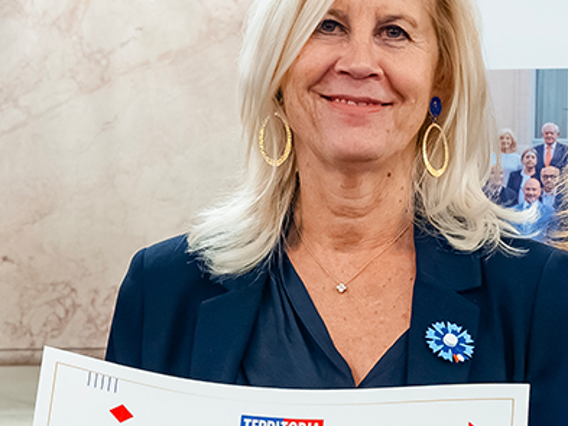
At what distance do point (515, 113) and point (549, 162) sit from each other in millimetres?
142

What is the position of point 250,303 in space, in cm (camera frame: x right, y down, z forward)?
(-5, 14, 212)

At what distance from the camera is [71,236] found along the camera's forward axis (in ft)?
11.4

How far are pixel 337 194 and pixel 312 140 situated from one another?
0.33 ft

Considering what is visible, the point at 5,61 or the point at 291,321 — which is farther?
the point at 5,61

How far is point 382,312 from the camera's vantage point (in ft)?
6.97

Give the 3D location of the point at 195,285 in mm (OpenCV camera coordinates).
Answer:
(-140, 114, 2171)

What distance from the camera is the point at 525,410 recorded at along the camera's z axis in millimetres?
1882

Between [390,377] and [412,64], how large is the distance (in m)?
0.48

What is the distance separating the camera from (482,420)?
1.88 metres

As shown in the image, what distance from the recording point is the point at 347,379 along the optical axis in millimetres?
2043

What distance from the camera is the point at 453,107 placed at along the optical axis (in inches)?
87.9

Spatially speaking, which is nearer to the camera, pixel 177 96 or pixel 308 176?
pixel 308 176

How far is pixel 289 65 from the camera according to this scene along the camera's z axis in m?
2.17

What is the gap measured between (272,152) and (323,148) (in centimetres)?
18

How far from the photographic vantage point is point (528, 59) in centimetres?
330

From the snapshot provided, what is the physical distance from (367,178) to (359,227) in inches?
3.1

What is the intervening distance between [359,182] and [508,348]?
13.9 inches

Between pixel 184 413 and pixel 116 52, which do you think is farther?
pixel 116 52

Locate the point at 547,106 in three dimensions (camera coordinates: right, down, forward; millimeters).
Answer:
(608, -246, 3298)

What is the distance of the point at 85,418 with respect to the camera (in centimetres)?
194
